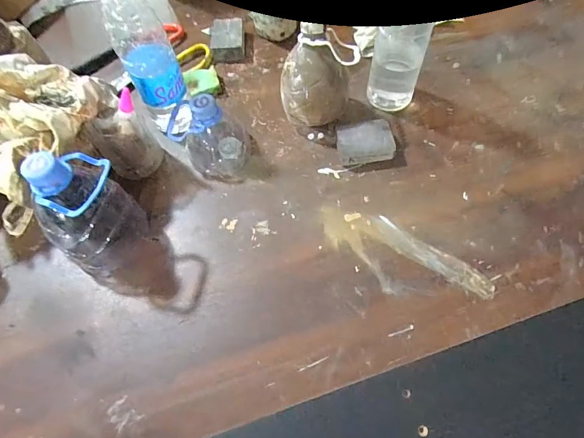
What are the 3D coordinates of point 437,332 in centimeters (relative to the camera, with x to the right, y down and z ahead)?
(14.9, 11.7, 38.5)

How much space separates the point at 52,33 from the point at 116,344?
511 mm

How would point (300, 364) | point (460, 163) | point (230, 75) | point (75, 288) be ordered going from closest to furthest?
point (300, 364) < point (75, 288) < point (460, 163) < point (230, 75)

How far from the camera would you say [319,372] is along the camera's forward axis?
37.7 cm

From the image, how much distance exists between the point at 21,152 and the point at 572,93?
2.196ft

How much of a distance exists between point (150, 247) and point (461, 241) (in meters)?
0.362

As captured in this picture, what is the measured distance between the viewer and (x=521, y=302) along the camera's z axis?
0.393 meters

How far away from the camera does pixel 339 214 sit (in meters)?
0.451

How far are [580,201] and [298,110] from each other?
0.352 m

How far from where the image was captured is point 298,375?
1.236 ft

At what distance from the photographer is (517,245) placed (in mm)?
424

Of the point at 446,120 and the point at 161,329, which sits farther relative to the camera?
the point at 446,120

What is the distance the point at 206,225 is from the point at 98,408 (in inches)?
8.51

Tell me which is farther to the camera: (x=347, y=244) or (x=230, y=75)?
(x=230, y=75)

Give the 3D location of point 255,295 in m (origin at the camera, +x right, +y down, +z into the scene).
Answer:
(-0.040, 0.084, 0.411)

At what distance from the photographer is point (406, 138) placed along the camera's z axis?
0.491 metres

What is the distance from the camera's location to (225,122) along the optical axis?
47.0 centimetres

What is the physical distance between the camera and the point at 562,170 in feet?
1.510

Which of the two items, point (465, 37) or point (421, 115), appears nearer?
point (421, 115)

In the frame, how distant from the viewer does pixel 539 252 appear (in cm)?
41.7

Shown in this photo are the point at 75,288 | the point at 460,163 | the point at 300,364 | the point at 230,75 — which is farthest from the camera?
the point at 230,75

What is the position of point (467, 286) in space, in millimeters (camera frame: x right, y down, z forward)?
(190, 73, 405)

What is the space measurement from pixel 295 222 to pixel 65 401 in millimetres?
301
